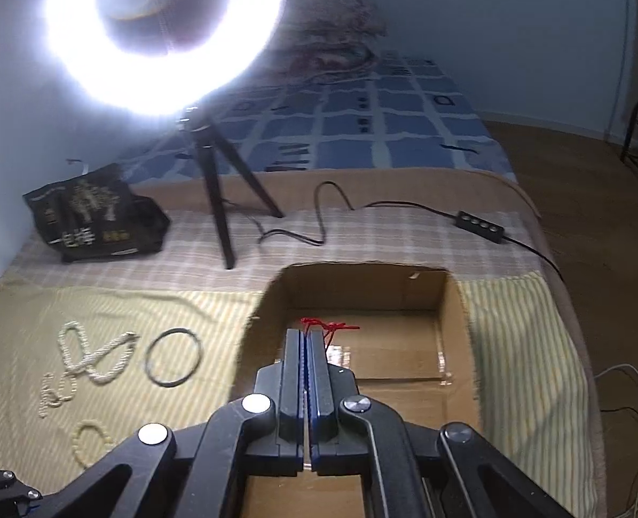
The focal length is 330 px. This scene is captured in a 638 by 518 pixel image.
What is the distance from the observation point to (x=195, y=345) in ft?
1.071

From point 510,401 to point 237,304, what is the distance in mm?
302

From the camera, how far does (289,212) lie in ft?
1.555

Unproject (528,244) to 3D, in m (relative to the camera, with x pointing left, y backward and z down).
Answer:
(-0.278, -0.370, -0.018)

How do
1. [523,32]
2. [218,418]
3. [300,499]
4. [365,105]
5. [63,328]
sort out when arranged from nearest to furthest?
[218,418] → [300,499] → [63,328] → [365,105] → [523,32]

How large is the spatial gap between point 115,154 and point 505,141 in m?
1.575

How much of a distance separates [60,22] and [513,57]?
5.653ft

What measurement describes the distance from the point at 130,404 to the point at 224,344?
0.125m

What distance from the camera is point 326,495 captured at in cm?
20.9

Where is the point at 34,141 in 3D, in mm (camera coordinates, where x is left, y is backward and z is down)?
(658, -514, -274)

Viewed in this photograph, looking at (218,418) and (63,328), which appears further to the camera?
(63,328)

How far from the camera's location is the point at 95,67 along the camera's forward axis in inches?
10.09

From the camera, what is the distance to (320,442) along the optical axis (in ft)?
0.231

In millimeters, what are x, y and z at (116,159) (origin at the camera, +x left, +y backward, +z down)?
(594, -802, -293)

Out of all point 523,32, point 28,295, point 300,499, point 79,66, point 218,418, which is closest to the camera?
point 218,418

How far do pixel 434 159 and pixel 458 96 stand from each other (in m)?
0.457

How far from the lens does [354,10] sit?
0.774 metres

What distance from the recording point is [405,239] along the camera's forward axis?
406 mm

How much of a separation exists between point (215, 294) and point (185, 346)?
7.2cm

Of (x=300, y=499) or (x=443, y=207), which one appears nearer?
(x=300, y=499)

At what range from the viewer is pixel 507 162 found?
1.777 ft

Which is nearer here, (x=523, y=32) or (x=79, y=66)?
(x=79, y=66)

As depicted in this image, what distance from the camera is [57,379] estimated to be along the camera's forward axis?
0.296 metres
